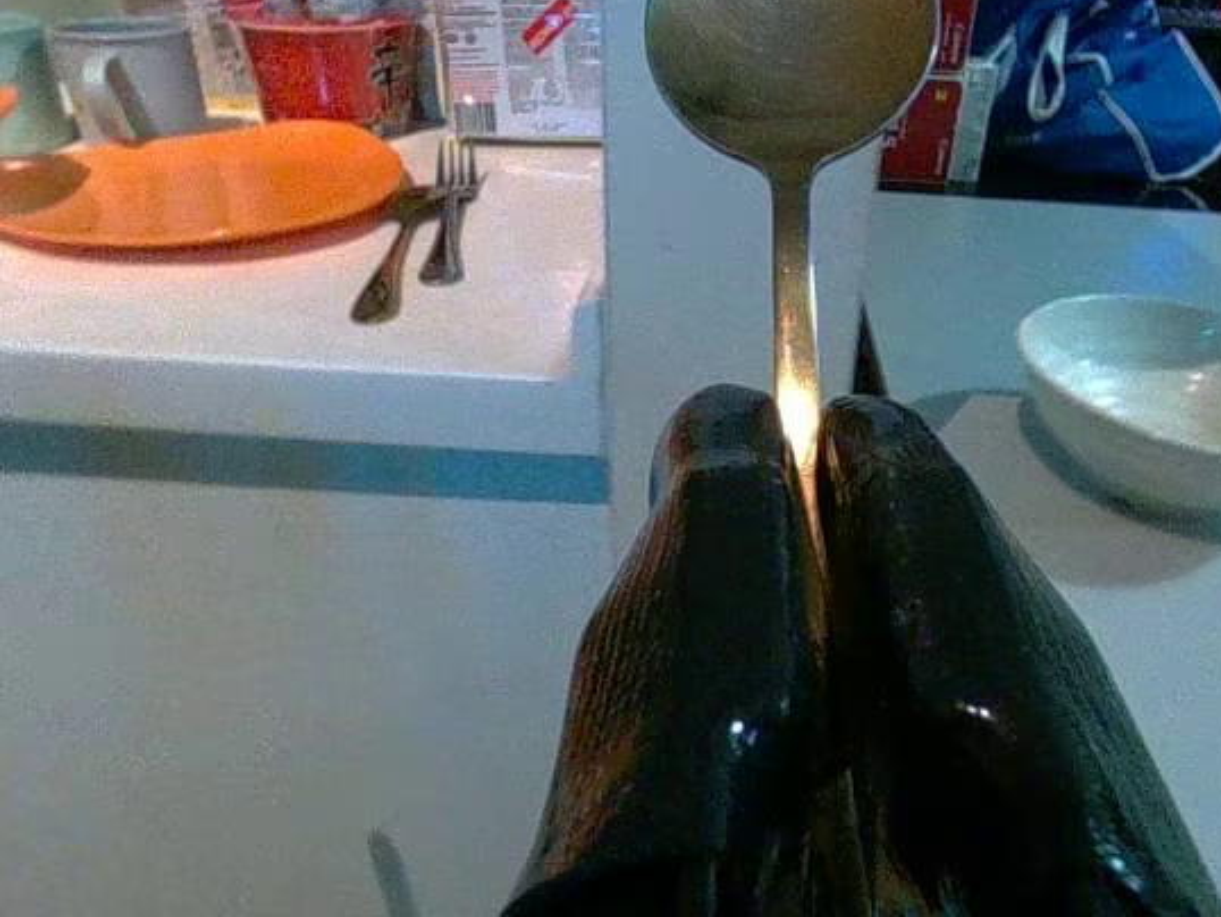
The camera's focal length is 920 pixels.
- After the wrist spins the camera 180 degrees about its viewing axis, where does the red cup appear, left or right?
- Right.
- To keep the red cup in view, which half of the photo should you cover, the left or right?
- Right.
